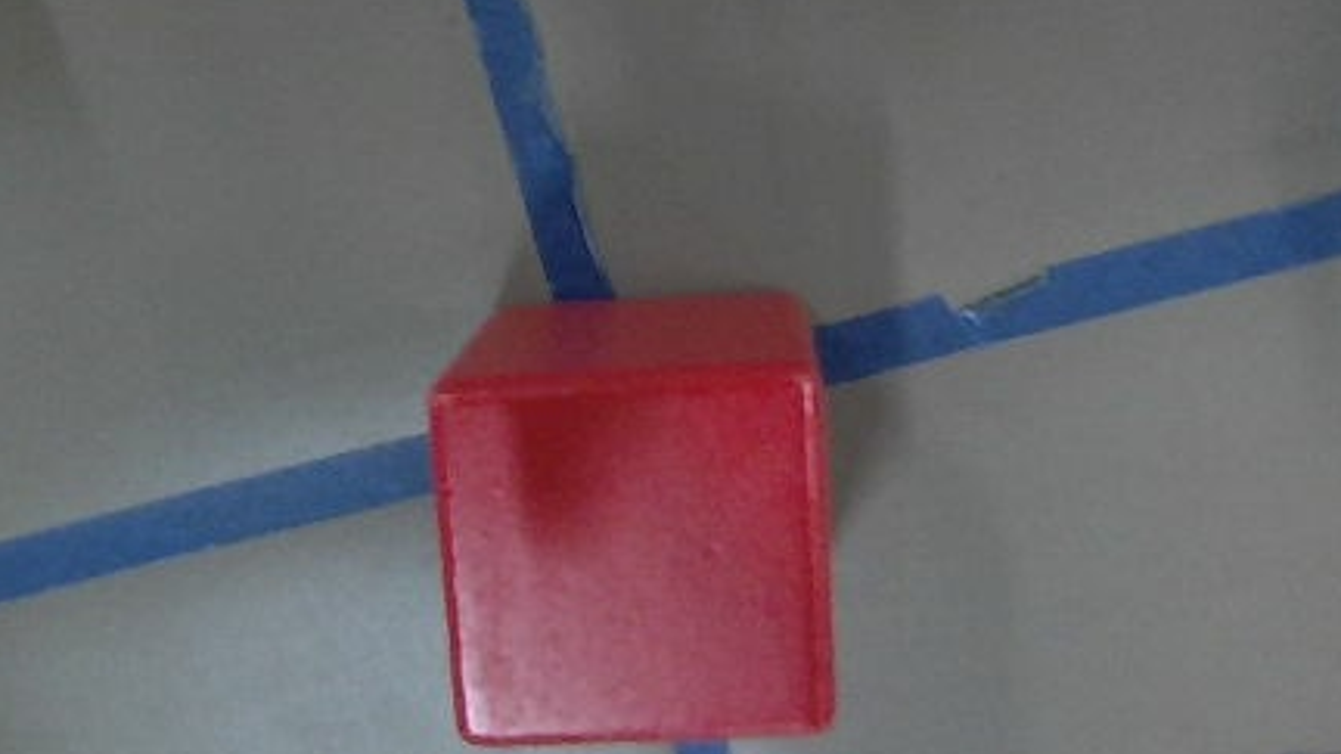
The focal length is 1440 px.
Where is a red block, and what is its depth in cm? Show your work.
Location: (631, 448)
Edge pixels: (442, 529), (827, 513)
Size in pixels = √((827 − 442)² + (529 − 513)²) = 385 px
True size ≈ 4.8 cm
Distance from the camera = focal length × true size ÷ size in pixels = 1440 × 4.8 ÷ 385 = 18.0 cm
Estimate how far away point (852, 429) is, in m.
0.228
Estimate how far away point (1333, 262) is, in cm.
22.0
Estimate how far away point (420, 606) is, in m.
0.236
